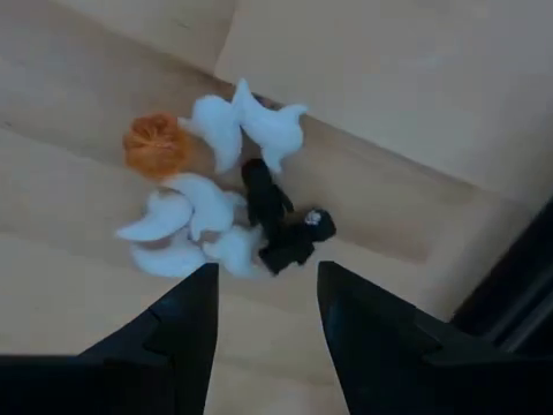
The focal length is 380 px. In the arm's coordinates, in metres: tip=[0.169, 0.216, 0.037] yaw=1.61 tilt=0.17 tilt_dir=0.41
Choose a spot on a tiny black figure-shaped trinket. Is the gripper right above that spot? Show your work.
Tiny black figure-shaped trinket: at (290, 248)
Going straight down, the gripper lands at: (257, 206)
Gap right in the image ~ 0.014 m
Gap up in the image ~ -0.018 m
Image right, in the arm's axes = (cos(yaw), sin(yaw)) = (cos(1.61), sin(1.61)) = (-0.039, 0.999)
Image up, in the arm's axes = (-sin(yaw), cos(yaw)) = (-0.999, -0.039)
Move = gap right * image right + gap up * image up = 0.014 * (-0.039, 0.999) + (-0.018) * (-0.999, -0.039) = (0.017, 0.015) m
Target = tip + move = (0.169, 0.216) + (0.017, 0.015) = (0.186, 0.231) m
Length of the move = sqrt(0.017**2 + 0.015**2) = 0.023 m
Lined up (within 0.02 m)? 0.023 >= 0.02, so no
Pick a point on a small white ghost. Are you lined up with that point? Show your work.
Small white ghost: at (272, 127)
Going straight down, the gripper lands at: (257, 206)
Gap right in the image ~ 0.004 m
Gap up in the image ~ 0.032 m
Image right, in the arm's axes = (cos(yaw), sin(yaw)) = (cos(1.61), sin(1.61)) = (-0.039, 0.999)
Image up, in the arm's axes = (-sin(yaw), cos(yaw)) = (-0.999, -0.039)
Move = gap right * image right + gap up * image up = 0.004 * (-0.039, 0.999) + 0.032 * (-0.999, -0.039) = (-0.032, 0.003) m
Target = tip + move = (0.169, 0.216) + (-0.032, 0.003) = (0.137, 0.219) m
Length of the move = sqrt((-0.032)**2 + 0.003**2) = 0.032 m
Lined up (within 0.02 m)? 0.032 >= 0.02, so no
